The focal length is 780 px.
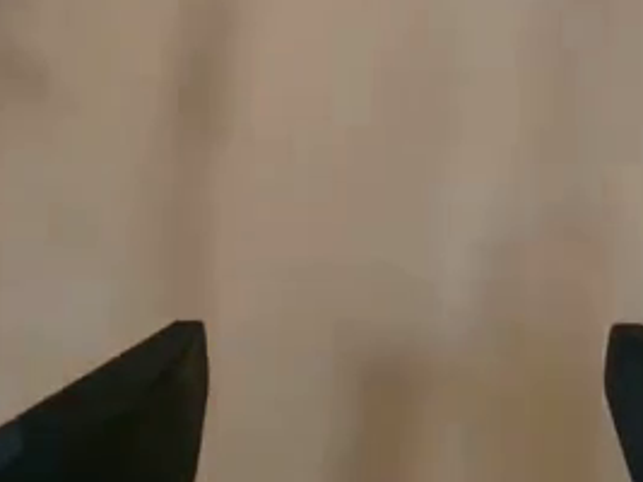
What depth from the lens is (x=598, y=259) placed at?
297mm

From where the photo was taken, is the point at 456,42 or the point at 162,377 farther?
the point at 456,42

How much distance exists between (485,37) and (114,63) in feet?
0.52

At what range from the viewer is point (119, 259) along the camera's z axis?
327 mm

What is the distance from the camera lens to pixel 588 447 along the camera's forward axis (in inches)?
11.50

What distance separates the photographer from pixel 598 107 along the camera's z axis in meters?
0.30

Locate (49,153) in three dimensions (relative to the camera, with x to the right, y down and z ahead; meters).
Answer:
(-0.117, -0.038, 0.336)

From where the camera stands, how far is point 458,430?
30.0 centimetres

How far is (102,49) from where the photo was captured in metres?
0.34

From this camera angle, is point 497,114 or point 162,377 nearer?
point 162,377

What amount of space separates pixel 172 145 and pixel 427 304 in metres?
0.12

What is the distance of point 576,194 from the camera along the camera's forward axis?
0.986ft

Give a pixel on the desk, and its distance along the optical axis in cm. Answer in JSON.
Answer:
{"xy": [528, 20], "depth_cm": 30.9}

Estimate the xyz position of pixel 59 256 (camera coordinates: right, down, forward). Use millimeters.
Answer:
(-110, 6, 331)

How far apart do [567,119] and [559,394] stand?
10.6 cm

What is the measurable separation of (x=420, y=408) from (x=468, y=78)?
0.13 meters

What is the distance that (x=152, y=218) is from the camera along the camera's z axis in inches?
12.84
